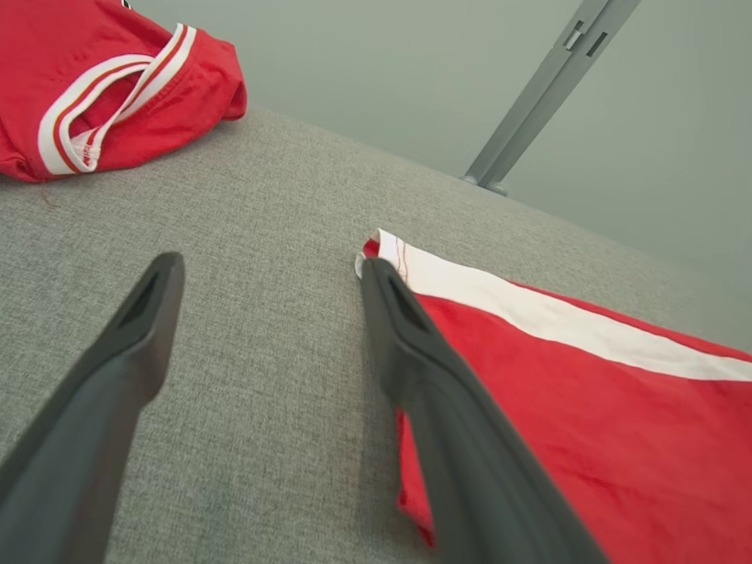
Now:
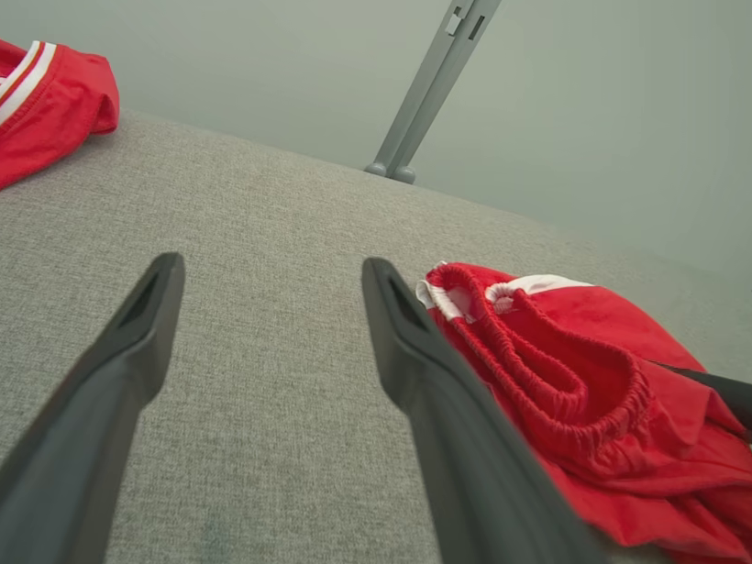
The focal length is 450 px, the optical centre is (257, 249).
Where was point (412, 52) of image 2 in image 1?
[523, 64]
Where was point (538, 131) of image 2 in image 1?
[650, 160]
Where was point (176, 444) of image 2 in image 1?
[317, 438]
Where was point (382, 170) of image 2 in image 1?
[473, 184]
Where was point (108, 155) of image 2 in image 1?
[233, 141]
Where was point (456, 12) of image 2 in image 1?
[577, 26]
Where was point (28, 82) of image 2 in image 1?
[174, 63]
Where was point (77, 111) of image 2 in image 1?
[214, 95]
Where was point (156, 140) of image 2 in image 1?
[275, 131]
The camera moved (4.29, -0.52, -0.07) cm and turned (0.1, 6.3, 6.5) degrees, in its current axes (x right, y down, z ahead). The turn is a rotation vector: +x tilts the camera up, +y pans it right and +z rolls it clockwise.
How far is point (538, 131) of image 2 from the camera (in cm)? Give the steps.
Match in image 1: (650, 160)
Lens distortion: too large to triangulate
Depth ~ 71.7 cm
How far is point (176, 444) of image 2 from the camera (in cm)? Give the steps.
Match in image 1: (317, 438)
Lens distortion: small
With the camera's turn undone = (317, 438) rotated by (-0.1, -6.3, -6.5) degrees = (288, 432)
Disparity in x = 288 - 176 = 112 px
Pixels from centre = 288 - 257 = 31 px
Depth = (focal length * move right - pixels from centre * move ahead) / disparity = (450 * 4.29 - 31 * (-0.07)) / 112 = (1930.5 - (-2.17)) / 112 = 1932.67 / 112 = 17.3 cm
